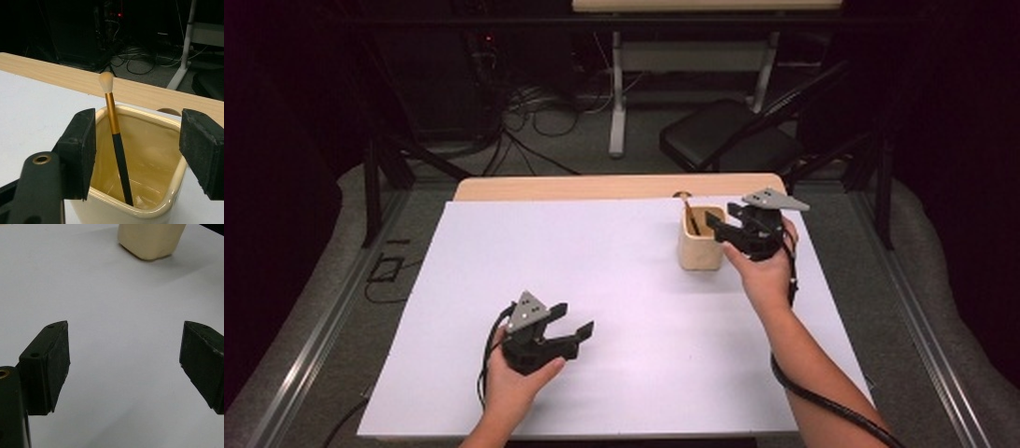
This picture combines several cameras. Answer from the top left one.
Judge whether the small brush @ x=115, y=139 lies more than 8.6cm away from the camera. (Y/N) Y
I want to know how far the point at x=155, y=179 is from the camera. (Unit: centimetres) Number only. 22.1
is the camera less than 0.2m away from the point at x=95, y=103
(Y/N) N
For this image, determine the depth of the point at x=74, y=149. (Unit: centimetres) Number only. 7.1
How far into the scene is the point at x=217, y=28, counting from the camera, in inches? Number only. 52.5
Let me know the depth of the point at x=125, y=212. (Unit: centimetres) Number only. 11.1
